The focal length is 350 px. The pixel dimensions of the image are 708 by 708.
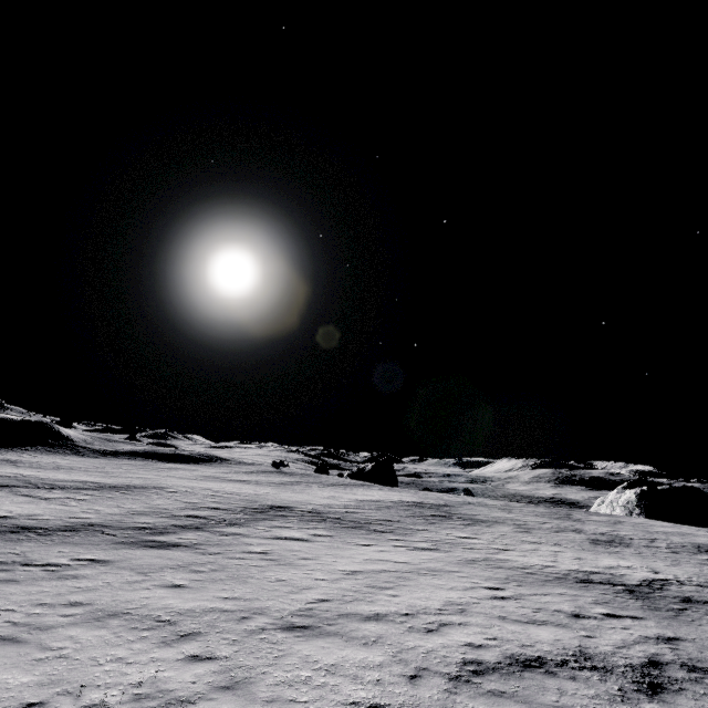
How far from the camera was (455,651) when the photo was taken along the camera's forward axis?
7.55 metres

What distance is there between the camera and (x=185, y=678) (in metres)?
5.80

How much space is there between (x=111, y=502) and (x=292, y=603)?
19522 mm

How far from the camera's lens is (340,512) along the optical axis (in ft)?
91.4

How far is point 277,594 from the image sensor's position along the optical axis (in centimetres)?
998

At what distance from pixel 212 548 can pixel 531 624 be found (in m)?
11.8

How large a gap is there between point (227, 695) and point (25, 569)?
30.4ft

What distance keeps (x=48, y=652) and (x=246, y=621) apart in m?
3.59

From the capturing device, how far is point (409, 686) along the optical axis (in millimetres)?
6102

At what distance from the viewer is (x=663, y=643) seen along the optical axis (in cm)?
902

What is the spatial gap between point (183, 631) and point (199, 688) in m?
2.25

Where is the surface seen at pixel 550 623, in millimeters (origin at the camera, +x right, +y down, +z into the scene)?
(5339, 7324, 9625)

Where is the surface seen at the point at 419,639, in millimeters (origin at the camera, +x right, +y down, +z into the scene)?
(1472, 6396, 7918)

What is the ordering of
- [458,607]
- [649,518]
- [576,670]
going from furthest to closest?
1. [649,518]
2. [458,607]
3. [576,670]

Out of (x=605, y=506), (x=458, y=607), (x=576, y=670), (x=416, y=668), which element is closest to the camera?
(x=416, y=668)

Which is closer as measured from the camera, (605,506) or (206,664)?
(206,664)

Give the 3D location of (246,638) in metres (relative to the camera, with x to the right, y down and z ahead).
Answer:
(-2.23, 5.89, 7.32)

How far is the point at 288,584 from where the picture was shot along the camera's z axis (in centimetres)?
1090

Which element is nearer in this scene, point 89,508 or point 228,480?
point 89,508

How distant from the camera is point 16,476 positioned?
30406 mm

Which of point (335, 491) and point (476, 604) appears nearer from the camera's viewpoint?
point (476, 604)

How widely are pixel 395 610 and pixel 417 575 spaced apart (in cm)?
396

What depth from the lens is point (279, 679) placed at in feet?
19.6
